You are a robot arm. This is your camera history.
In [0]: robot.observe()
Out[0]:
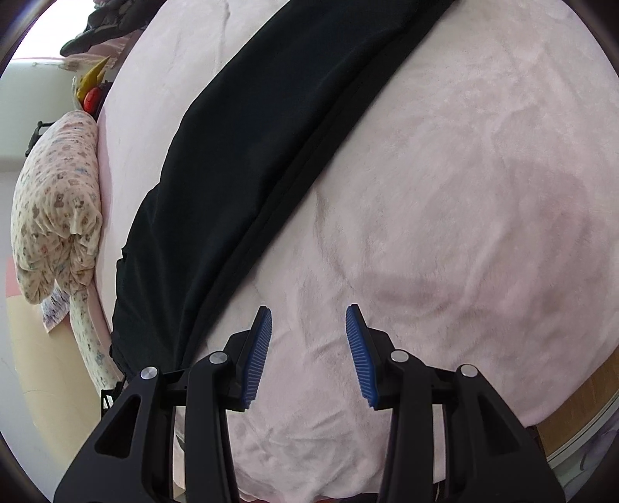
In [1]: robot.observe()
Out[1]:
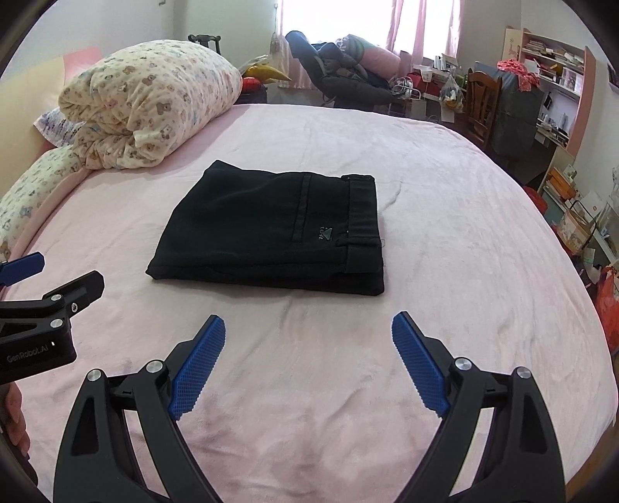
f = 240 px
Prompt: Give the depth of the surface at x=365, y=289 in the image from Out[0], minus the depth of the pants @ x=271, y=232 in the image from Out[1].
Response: -14.0 cm.

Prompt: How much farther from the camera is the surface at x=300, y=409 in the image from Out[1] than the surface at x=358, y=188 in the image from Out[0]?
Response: 2.9 cm.

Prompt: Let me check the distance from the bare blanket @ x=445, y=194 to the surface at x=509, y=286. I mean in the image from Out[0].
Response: 7.6 cm.

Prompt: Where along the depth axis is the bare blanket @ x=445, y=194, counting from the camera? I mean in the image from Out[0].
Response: 13.3 cm.

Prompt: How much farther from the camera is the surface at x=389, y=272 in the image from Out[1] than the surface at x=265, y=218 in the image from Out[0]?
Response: 11.6 cm.

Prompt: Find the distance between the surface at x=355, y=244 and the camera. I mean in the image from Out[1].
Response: 27.7 cm.

